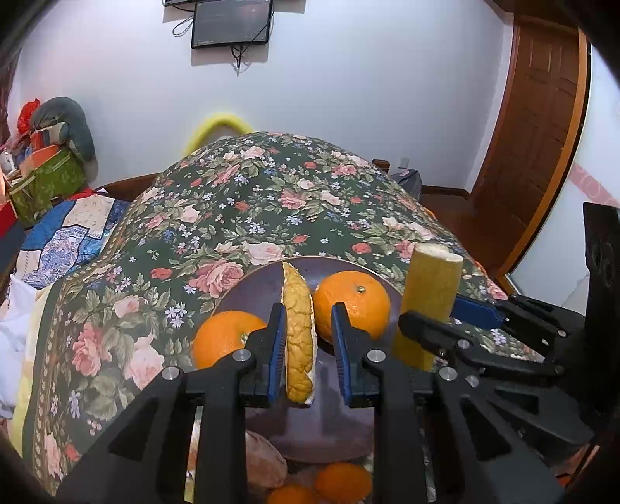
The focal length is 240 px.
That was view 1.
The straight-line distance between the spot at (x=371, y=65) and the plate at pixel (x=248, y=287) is 1472 millimetres.
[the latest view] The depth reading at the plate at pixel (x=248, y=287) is 215 millimetres.
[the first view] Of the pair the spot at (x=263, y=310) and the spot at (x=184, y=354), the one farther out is the spot at (x=263, y=310).
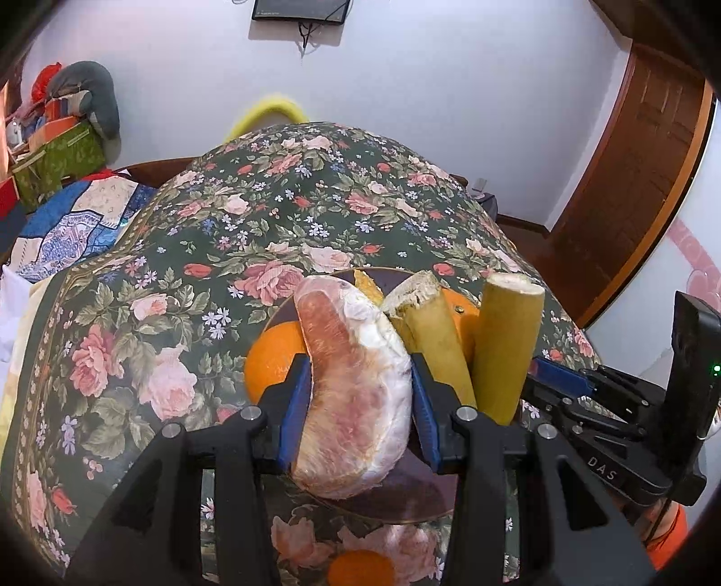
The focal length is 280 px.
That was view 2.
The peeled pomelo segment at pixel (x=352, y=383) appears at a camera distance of 103 millimetres.
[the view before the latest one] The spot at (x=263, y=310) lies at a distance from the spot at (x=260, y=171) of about 319 millimetres.
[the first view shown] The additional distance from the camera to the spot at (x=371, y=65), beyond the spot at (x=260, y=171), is 623 millimetres.
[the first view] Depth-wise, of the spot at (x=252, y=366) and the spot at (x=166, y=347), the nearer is the spot at (x=252, y=366).
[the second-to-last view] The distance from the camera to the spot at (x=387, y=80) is 1145 millimetres.
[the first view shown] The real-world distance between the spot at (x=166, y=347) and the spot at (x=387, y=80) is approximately 1616 millimetres.
